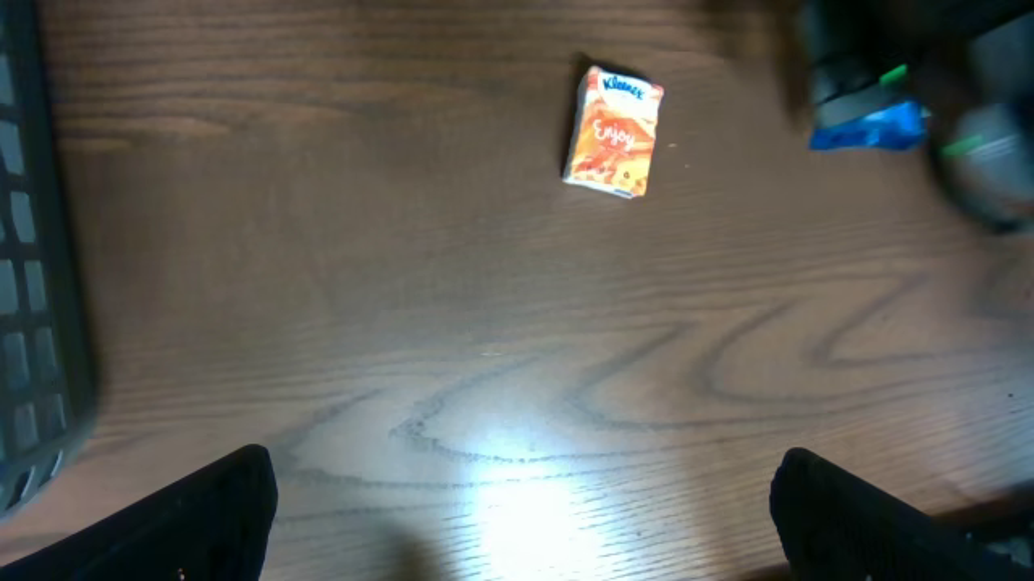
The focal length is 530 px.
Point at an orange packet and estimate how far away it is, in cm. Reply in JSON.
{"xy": [619, 99], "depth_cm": 33.6}
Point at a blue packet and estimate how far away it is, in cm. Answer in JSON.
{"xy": [889, 129], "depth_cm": 30.2}
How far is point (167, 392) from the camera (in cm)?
33.0
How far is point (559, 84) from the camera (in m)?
0.362
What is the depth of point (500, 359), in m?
0.363
